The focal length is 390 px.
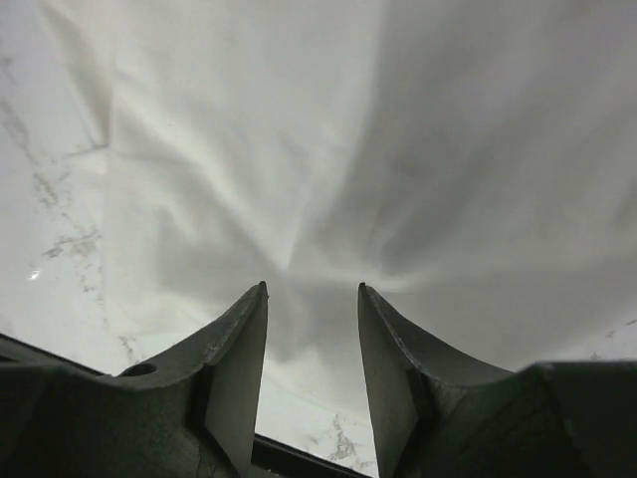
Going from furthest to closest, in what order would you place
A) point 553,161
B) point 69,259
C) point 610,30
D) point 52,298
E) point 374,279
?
point 52,298
point 69,259
point 374,279
point 553,161
point 610,30

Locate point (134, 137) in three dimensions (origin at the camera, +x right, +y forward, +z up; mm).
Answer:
(-73, 155, 41)

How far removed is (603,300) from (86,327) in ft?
0.947

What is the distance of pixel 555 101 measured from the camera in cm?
13.1

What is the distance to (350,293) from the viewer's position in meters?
0.175

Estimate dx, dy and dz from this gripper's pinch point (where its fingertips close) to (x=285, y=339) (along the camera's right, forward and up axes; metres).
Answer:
(-0.013, 0.033, -0.026)

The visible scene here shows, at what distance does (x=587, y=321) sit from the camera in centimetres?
17.0

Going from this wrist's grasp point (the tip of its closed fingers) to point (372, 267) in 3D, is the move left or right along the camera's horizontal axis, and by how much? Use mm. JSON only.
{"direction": "right", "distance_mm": 26}

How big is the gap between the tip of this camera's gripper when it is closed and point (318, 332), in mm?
44

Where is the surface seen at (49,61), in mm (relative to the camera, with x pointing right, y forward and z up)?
(-113, 163, 76)

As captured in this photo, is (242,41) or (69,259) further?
(69,259)

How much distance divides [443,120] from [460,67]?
19 mm

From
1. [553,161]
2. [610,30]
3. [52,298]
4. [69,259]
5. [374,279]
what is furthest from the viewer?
[52,298]

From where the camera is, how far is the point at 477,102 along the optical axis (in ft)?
0.447

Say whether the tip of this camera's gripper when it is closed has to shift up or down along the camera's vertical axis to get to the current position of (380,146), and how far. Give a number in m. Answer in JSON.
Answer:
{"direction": "up", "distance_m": 0.056}

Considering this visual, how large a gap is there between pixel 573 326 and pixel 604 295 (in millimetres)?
19

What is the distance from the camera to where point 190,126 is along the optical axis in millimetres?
151

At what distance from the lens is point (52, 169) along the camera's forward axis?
19.2 centimetres

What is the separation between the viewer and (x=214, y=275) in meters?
0.173

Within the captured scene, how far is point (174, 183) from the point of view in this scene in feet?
0.526

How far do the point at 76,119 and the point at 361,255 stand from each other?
142 millimetres

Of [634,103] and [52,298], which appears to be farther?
[52,298]

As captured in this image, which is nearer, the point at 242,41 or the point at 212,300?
the point at 242,41

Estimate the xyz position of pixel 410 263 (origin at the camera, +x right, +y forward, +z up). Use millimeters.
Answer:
(40, 166, -10)

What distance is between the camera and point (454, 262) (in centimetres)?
16.4

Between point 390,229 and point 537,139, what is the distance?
62 millimetres

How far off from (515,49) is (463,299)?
9.7cm
